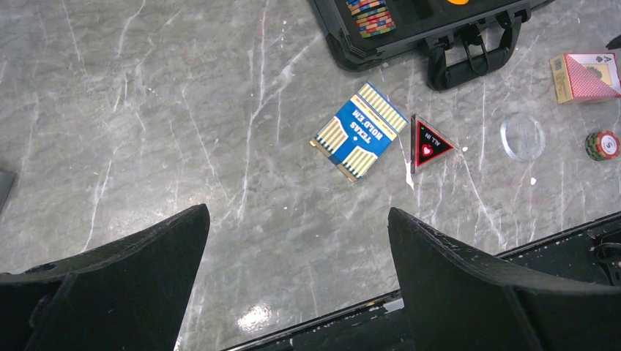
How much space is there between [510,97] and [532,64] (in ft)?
0.22

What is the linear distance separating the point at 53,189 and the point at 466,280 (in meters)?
0.35

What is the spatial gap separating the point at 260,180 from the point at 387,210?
145 millimetres

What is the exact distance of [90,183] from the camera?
29.4cm

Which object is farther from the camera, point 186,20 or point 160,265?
point 186,20

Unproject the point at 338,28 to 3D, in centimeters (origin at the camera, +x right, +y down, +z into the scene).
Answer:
(3.0, -15.2, 31.9)

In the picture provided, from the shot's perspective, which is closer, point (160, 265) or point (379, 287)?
point (160, 265)

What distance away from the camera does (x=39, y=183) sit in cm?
28.5

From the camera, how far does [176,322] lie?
0.379ft

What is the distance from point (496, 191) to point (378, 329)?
0.22 m

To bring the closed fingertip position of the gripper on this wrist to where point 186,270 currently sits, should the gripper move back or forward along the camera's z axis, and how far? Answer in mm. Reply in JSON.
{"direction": "back", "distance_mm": 26}

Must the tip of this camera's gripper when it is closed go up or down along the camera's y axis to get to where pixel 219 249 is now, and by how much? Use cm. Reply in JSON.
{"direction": "down", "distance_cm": 5.4}

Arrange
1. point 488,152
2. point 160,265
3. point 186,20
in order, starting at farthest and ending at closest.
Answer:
point 488,152 > point 186,20 > point 160,265

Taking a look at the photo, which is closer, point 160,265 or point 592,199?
point 160,265

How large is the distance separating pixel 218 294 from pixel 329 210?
0.457 ft

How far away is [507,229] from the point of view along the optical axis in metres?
0.39

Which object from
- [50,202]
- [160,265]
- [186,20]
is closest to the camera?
[160,265]

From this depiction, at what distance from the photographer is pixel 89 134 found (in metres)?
0.30

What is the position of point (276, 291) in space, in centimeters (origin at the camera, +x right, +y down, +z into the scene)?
(-3.4, 11.6, 32.0)

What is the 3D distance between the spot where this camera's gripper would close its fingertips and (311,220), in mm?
189

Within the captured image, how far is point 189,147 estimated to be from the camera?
318 mm

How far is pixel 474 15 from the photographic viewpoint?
13.78 inches

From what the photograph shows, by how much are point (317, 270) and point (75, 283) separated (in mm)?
282

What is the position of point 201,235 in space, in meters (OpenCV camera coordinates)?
(-0.048, 0.026, 0.140)

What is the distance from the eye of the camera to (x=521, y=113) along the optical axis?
410mm

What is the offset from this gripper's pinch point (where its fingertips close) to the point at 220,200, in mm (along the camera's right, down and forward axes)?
(-83, 6, 169)

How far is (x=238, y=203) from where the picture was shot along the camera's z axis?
32.2cm
